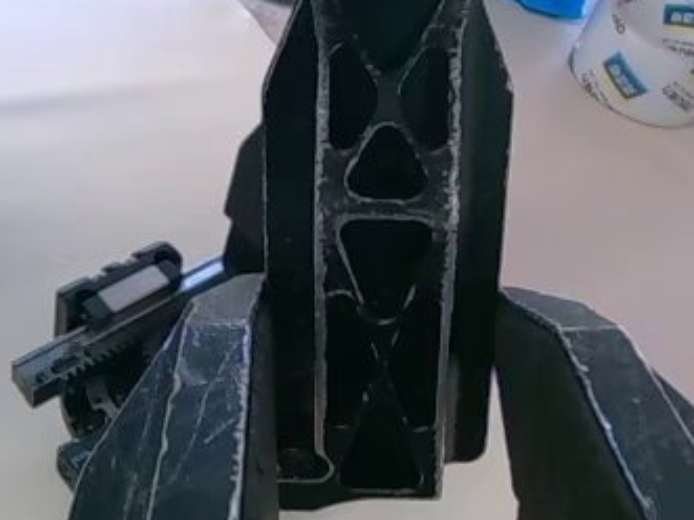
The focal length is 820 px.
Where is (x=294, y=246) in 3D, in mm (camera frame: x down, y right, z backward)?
(-1, -6, -89)

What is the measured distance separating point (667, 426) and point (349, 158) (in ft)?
0.133

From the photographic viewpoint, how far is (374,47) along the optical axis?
0.280 ft

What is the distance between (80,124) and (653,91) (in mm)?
307

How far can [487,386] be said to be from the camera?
0.094 meters

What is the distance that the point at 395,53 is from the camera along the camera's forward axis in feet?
0.280

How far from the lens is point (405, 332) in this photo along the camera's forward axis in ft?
0.295

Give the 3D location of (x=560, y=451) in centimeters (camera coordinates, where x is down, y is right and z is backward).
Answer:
(1.7, 1.9, -7.5)

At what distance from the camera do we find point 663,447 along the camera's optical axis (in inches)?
2.65

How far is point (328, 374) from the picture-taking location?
9.2 cm

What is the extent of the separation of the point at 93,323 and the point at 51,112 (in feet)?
0.505

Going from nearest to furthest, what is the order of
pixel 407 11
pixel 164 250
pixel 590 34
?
pixel 407 11 < pixel 164 250 < pixel 590 34

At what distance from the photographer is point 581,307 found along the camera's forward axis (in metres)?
0.086

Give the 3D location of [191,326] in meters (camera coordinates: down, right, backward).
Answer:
(0.006, -0.015, -0.079)

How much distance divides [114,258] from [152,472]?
0.235 metres

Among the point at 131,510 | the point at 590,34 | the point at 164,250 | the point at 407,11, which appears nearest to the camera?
the point at 131,510

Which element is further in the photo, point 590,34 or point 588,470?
point 590,34

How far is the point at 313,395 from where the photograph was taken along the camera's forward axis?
0.306ft

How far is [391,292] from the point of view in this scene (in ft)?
0.291

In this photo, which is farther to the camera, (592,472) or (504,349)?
(504,349)

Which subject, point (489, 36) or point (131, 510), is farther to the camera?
point (489, 36)
